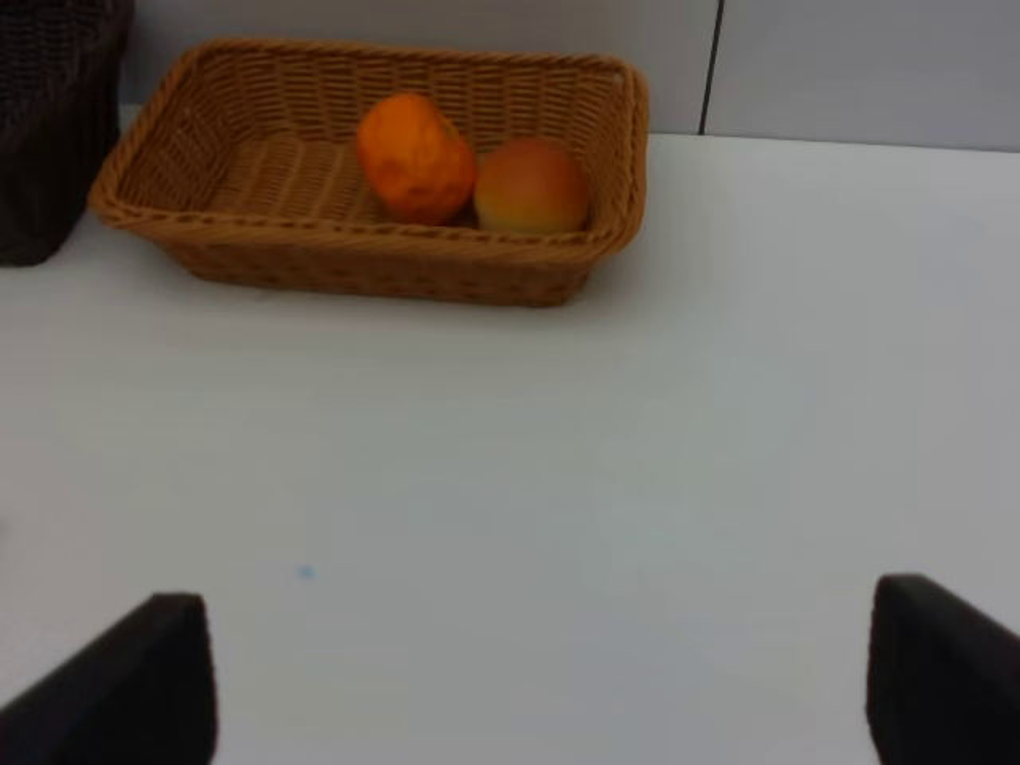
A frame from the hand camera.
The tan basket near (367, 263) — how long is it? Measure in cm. 27.5 centimetres
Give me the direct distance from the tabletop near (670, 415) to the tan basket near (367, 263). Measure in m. 0.167 metres
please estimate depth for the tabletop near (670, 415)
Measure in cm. 44.7 centimetres
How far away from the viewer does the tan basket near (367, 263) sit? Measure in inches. 18.9 inches
